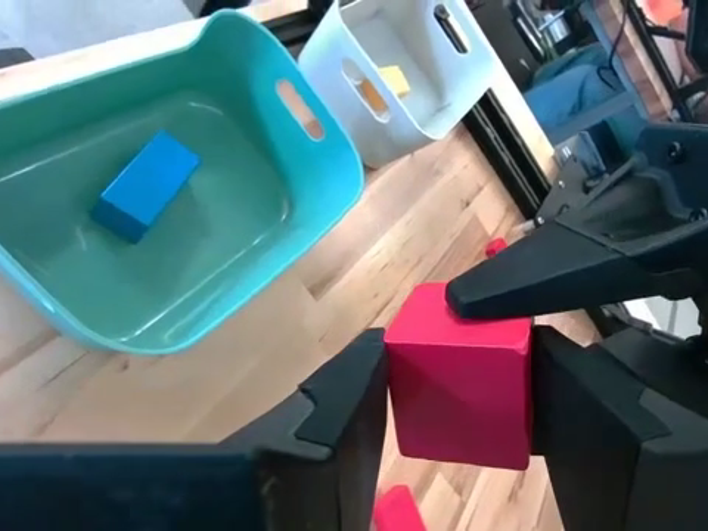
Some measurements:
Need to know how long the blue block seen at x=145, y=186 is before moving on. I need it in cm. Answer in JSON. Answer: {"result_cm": 6.5}
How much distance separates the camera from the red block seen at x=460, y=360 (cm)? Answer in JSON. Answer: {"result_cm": 9.2}
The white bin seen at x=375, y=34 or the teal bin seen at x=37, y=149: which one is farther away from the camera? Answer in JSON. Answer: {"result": "white bin"}
